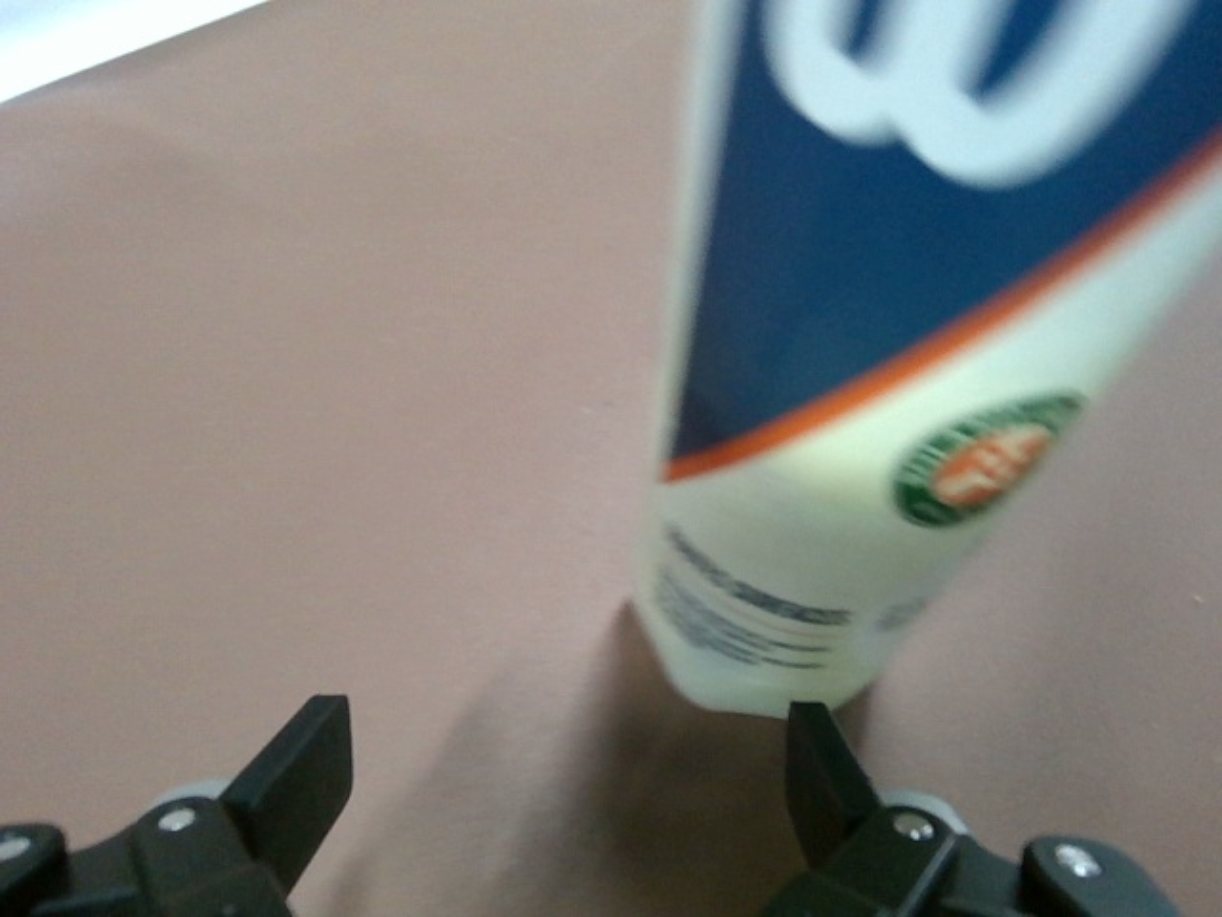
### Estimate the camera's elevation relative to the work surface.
19.7 cm.

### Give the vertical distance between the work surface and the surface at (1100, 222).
15.1 cm.

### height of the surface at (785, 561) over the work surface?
7.8 cm.

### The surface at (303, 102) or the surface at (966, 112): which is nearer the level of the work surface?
The surface at (303, 102).

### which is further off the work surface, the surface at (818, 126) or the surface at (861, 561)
The surface at (818, 126).

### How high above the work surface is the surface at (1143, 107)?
16.3 cm.

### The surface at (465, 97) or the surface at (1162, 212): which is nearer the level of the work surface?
The surface at (465, 97).

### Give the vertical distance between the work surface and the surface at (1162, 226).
15.1 cm.

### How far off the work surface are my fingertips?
2.9 cm.

